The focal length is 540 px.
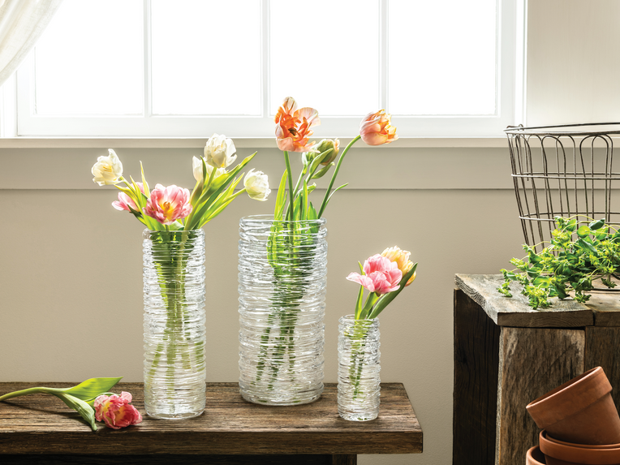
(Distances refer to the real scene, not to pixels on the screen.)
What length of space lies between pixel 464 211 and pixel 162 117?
0.79m

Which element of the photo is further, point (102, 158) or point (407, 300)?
point (407, 300)

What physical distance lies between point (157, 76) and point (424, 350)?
0.96 metres

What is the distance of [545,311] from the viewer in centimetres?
83

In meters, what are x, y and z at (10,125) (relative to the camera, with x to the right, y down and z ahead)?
(-0.75, -0.27, 1.37)

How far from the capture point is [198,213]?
3.24 ft

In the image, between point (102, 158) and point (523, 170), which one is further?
point (523, 170)

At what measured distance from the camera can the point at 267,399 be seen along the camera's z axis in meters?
1.01

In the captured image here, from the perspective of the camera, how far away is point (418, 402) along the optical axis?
4.35 ft

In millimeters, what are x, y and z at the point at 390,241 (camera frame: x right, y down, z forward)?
(194, 21, 1308)

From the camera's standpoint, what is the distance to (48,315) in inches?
52.5

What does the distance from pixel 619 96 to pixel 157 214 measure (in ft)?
3.59

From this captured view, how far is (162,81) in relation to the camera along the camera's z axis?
1.40m

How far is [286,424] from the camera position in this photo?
93cm

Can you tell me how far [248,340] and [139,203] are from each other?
0.32 m

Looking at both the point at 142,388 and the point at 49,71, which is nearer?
the point at 142,388

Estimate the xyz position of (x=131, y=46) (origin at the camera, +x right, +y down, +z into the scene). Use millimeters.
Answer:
(-461, -479, 1407)

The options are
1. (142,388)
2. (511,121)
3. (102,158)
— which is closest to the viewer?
(102,158)

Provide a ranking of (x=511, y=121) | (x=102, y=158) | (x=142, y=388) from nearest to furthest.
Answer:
(x=102, y=158)
(x=142, y=388)
(x=511, y=121)

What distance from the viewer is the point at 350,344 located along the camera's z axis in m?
0.93

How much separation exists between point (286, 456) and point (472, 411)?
15.9 inches

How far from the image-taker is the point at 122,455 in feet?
3.64

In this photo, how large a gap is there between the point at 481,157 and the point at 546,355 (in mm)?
583
